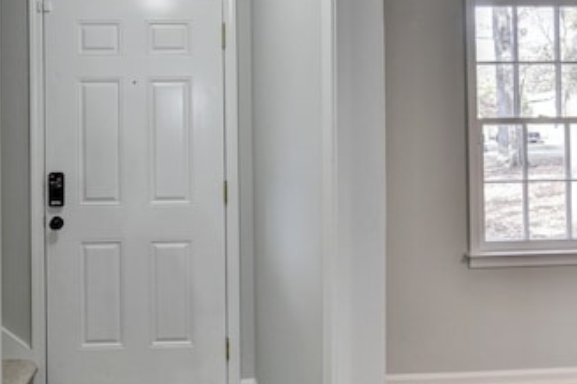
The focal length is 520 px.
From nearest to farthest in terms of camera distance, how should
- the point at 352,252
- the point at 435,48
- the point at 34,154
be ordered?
the point at 352,252
the point at 34,154
the point at 435,48

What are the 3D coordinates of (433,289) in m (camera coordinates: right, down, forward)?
(0.71, 0.49, 2.95)

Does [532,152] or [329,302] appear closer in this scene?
[329,302]

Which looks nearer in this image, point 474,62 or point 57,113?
point 57,113

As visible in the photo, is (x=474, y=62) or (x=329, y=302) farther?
(x=474, y=62)

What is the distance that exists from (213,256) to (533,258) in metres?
1.66

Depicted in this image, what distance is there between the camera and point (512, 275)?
3.05 m

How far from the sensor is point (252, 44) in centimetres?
255

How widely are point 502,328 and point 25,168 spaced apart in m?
2.60

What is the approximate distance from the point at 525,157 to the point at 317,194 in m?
1.94

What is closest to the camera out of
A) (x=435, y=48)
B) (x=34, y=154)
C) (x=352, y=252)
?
(x=352, y=252)

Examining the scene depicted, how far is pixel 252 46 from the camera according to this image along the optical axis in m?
2.55

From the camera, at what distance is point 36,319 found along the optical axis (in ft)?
8.05

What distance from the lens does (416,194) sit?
2862 mm

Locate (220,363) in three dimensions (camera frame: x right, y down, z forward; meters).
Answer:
(-0.36, 0.86, 2.71)

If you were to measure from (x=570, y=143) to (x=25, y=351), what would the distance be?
3046 millimetres

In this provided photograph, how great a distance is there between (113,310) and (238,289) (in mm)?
640

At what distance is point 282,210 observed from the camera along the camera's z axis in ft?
6.54

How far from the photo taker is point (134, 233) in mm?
2551

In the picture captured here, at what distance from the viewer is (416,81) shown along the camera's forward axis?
2.80 metres

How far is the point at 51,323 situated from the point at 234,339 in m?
0.92

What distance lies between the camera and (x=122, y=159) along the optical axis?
8.19 ft

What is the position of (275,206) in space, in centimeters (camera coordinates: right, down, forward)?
(-7, 5, 213)
